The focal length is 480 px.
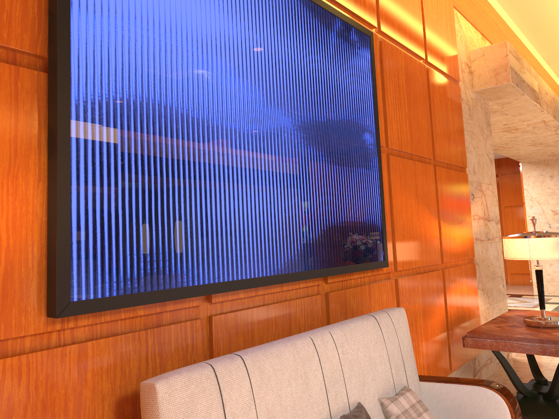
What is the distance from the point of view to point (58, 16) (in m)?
1.42

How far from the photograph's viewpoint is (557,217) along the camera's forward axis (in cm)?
978

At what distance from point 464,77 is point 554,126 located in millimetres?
2971

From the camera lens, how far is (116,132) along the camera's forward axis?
1.54 meters

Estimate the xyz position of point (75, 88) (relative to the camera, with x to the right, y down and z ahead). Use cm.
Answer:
(-61, -30, 144)

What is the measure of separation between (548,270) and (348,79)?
901 centimetres

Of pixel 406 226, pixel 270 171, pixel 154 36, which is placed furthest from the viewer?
pixel 406 226

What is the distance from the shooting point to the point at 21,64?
4.59ft

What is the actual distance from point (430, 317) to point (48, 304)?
274 centimetres

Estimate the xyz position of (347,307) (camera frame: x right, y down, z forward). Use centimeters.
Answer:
(36, 63, 258)

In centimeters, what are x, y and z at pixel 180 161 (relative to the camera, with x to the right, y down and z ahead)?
(-35, -10, 173)

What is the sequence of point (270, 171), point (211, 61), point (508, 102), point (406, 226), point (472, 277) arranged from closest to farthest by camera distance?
1. point (211, 61)
2. point (270, 171)
3. point (406, 226)
4. point (472, 277)
5. point (508, 102)

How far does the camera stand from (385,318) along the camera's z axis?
7.77ft

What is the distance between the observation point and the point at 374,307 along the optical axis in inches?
110

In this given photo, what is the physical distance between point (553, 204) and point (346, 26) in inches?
348

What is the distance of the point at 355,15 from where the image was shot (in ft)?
9.87

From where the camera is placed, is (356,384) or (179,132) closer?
(179,132)

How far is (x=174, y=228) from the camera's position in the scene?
1.68 meters

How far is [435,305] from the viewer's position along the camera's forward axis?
3493 millimetres

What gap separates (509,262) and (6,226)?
12.1 meters

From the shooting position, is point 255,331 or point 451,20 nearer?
point 255,331

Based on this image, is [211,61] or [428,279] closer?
[211,61]

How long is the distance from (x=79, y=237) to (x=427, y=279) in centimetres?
264
